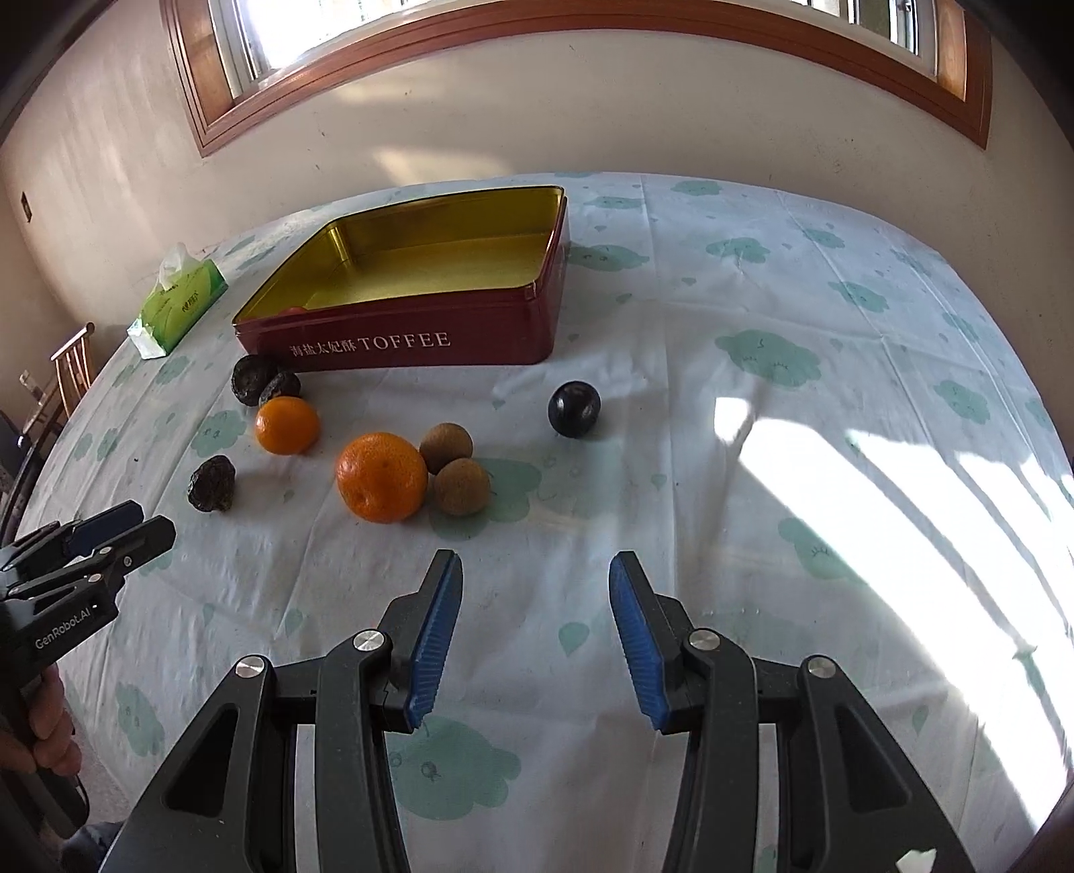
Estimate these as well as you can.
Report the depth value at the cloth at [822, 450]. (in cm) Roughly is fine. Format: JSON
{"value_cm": 18}
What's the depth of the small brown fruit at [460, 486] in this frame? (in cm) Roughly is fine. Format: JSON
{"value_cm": 17}
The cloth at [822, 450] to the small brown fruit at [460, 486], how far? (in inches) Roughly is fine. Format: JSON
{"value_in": 7}
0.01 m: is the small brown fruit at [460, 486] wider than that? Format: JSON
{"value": true}
